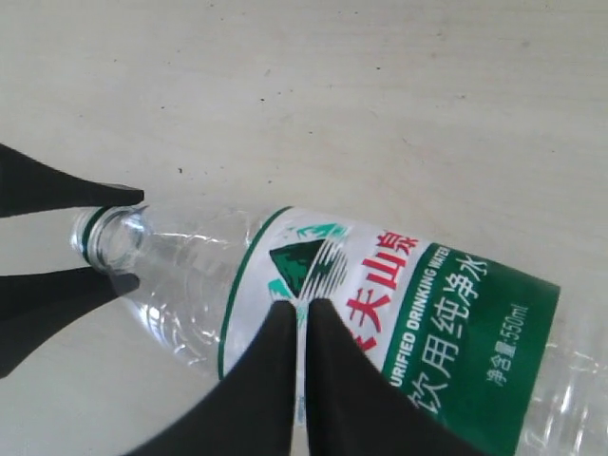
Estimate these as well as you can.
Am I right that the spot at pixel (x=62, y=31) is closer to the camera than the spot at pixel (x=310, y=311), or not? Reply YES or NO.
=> NO
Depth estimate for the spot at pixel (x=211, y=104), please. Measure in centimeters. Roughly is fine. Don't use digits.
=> twenty-four centimetres
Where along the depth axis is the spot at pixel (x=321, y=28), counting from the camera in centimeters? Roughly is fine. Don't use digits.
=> twenty-two centimetres
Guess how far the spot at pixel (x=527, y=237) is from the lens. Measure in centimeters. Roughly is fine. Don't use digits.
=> seventeen centimetres
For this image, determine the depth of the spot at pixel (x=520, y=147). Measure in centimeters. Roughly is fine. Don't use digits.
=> eighteen centimetres
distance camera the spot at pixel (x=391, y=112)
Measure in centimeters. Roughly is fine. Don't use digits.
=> twenty centimetres
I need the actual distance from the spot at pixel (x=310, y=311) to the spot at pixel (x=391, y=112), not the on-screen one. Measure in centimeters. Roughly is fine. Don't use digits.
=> twelve centimetres
